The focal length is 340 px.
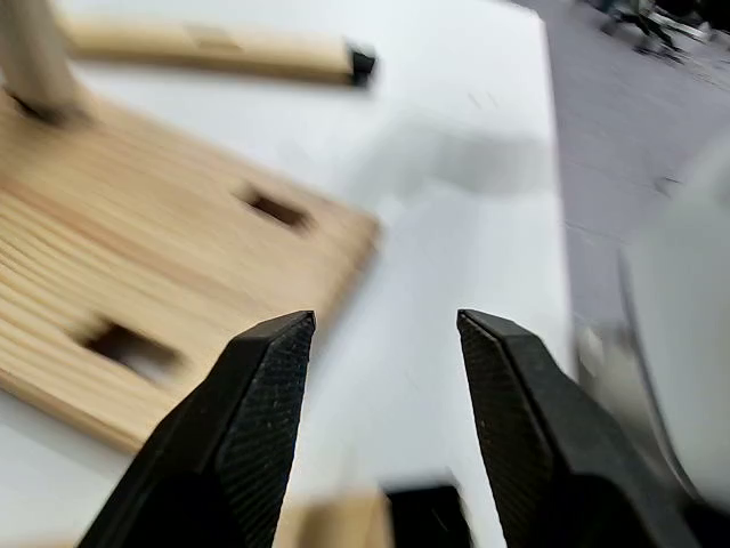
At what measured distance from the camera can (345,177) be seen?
24.4 cm

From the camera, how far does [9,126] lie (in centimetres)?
17.2

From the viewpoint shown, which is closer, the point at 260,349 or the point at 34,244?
the point at 260,349

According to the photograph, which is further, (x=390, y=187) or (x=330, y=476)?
(x=390, y=187)

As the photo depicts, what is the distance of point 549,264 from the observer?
0.239m

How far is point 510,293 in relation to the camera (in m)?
0.216

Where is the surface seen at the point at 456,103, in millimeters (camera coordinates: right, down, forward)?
(78, -187, 337)

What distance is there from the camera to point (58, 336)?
12.5 centimetres

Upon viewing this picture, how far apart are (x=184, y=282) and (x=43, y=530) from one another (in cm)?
9.5

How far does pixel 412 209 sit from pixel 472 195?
0.055 meters

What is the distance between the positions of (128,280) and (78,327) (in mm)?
25

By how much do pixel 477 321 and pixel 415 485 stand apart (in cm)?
9.3

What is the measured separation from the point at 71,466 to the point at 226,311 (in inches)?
2.95

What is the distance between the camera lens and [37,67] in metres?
0.156

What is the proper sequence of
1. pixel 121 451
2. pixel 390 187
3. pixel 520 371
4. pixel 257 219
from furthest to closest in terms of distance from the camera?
pixel 390 187, pixel 257 219, pixel 121 451, pixel 520 371

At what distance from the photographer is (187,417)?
57mm

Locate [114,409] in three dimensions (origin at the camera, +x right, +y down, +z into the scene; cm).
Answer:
(-8.8, 3.8, 11.6)

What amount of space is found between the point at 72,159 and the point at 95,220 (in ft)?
0.147

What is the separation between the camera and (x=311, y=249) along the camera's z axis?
0.171m

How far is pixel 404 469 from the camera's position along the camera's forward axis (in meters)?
0.147

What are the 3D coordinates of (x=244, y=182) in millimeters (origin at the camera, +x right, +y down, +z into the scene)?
(-71, -62, 187)

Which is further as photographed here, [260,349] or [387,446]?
[387,446]

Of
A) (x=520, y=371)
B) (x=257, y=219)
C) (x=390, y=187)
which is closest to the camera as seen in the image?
(x=520, y=371)
